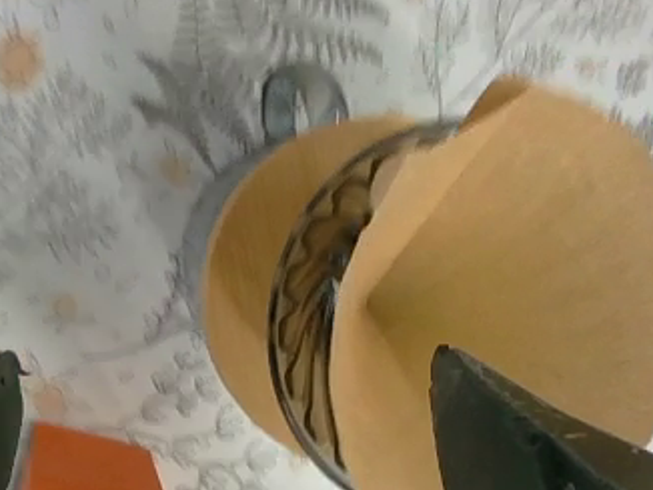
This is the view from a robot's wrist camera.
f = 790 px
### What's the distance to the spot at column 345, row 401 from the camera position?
19.8 cm

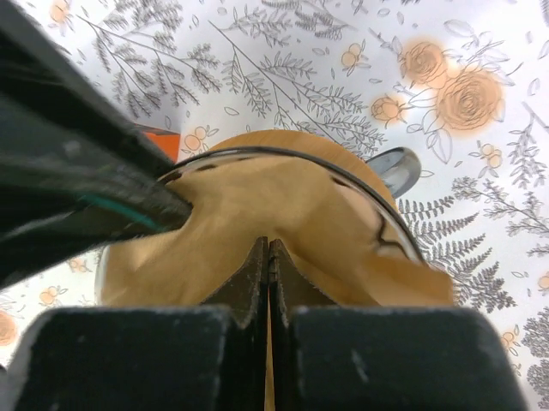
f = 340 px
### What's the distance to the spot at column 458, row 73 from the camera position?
23.2 cm

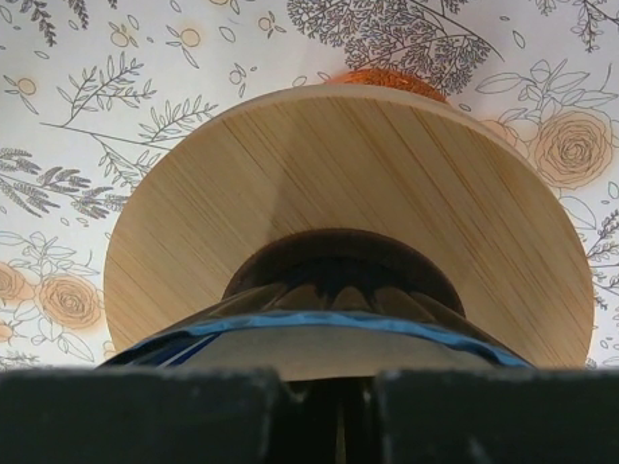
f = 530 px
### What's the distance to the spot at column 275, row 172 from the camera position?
11.3 cm

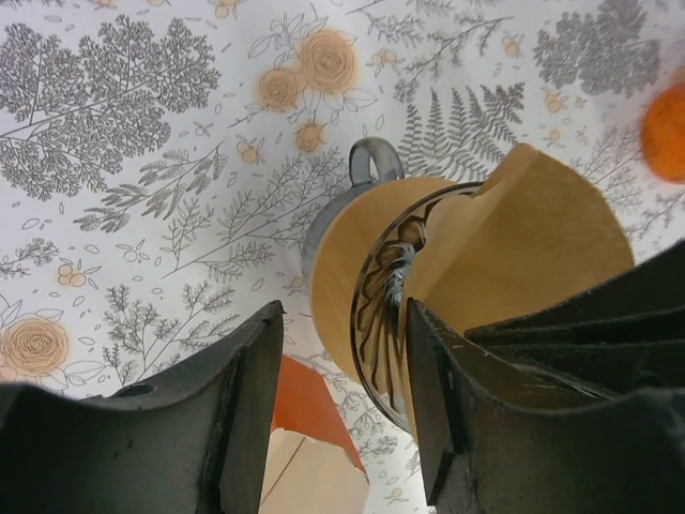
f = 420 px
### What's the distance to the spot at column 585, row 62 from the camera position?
35.5 cm

